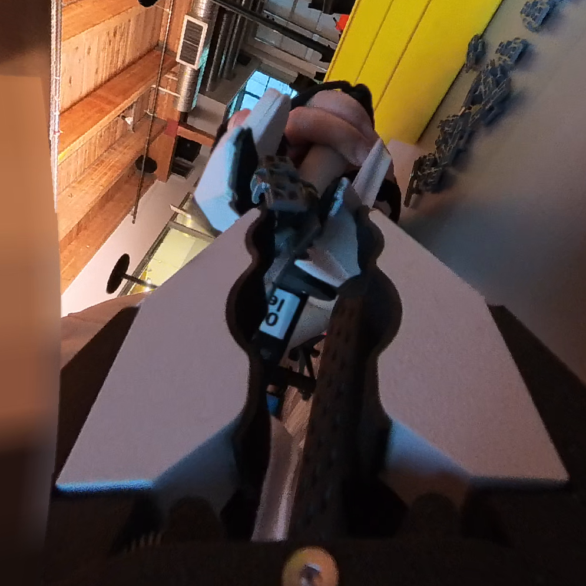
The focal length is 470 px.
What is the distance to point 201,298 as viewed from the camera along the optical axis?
97 mm

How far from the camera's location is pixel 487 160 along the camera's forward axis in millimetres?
257

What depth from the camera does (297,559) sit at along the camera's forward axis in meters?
0.055

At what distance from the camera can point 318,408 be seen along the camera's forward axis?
12.99 inches

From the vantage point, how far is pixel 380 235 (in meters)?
0.114

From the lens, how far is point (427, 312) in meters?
0.091
